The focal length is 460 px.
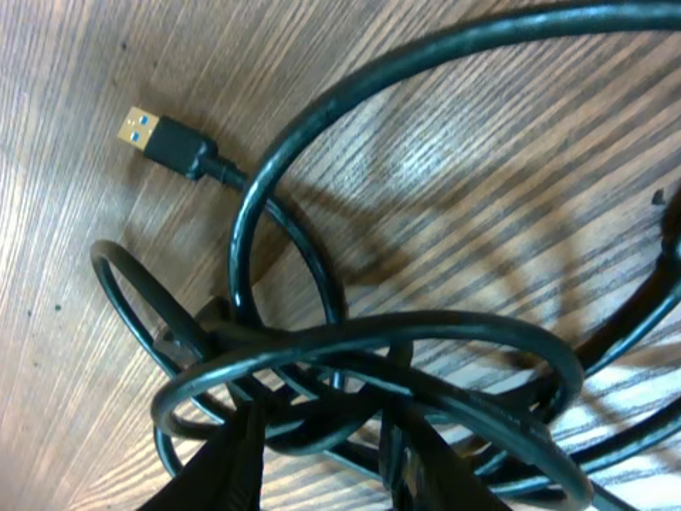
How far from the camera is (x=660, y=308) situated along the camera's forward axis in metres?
0.11

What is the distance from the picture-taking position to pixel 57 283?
23.1 cm

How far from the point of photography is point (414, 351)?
0.15 meters

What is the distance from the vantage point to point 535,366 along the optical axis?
13.1 cm

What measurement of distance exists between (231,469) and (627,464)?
0.12m

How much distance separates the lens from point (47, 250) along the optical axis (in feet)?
0.73

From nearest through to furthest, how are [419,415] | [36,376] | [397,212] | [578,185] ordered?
[419,415], [578,185], [397,212], [36,376]

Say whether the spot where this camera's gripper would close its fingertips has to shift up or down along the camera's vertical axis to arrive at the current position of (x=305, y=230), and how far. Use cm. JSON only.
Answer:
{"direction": "up", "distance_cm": 4.2}

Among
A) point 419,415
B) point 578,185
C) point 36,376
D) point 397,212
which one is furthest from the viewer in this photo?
point 36,376

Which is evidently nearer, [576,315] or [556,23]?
[556,23]

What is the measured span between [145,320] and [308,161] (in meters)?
0.12

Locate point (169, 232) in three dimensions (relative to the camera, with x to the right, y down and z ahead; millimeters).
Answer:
(-66, -9, 175)

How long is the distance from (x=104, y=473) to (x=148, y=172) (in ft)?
0.82

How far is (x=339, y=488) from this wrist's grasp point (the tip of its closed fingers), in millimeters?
121

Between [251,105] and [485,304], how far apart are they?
8.9 cm

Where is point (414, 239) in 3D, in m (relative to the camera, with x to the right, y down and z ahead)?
(0.021, -0.005, 0.130)

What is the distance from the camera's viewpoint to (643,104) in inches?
3.71

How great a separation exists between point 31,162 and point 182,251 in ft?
0.28

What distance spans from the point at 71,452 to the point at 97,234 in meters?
0.21

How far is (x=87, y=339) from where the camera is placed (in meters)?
0.24

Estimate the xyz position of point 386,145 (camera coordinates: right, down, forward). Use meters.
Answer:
(0.012, -0.029, 0.122)

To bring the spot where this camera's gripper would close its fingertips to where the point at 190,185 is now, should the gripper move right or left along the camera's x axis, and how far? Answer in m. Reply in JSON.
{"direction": "left", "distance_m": 0.050}

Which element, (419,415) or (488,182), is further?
(488,182)

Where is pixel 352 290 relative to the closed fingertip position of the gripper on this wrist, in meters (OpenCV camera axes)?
(0.006, -0.023, 0.053)

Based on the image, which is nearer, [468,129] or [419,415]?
[419,415]

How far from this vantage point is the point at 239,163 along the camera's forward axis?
14.7 centimetres

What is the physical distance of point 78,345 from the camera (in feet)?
0.81
